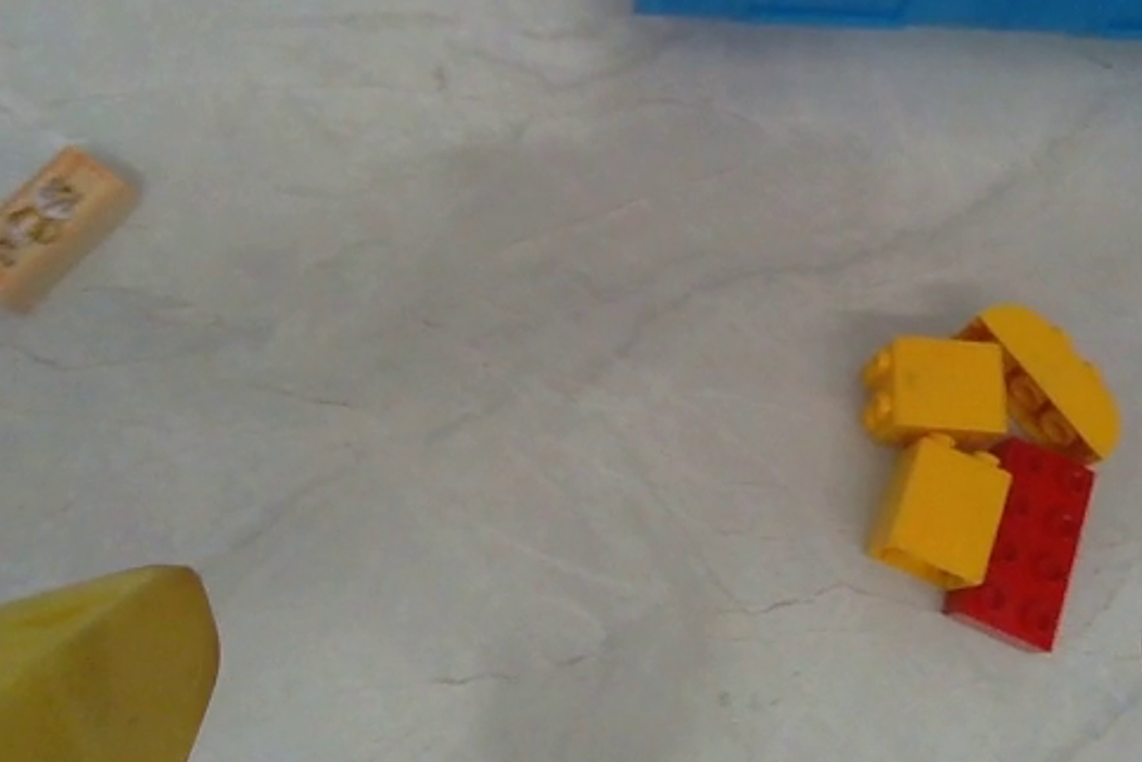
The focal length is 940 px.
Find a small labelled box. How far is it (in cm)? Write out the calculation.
Position in the image: (58, 217)
Edge pixels: (12, 196), (76, 263)
Span in pixels = √((76 - 12)² + (263 - 196)²) = 93 px
True span ≈ 3.3 cm
Distance = focal length · true span / span in pixels = 940 · 3.3 / 93 = 33.4 cm
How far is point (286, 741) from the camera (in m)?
0.289
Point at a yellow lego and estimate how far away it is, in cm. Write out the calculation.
Position in the image: (939, 521)
Edge pixels: (889, 491), (996, 530)
Span in pixels = √((996 - 889)² + (530 - 491)²) = 114 px
True span ≈ 3.5 cm
Distance = focal length · true span / span in pixels = 940 · 3.5 / 114 = 28.9 cm
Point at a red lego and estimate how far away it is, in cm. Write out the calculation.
Position in the image: (1019, 601)
Edge pixels: (995, 634), (1053, 451)
Span in pixels = √((1053 - 995)² + (634 - 451)²) = 192 px
True span ≈ 6.5 cm
Distance = focal length · true span / span in pixels = 940 · 6.5 / 192 = 31.8 cm
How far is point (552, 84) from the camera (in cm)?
39.1
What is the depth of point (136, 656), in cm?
8.1
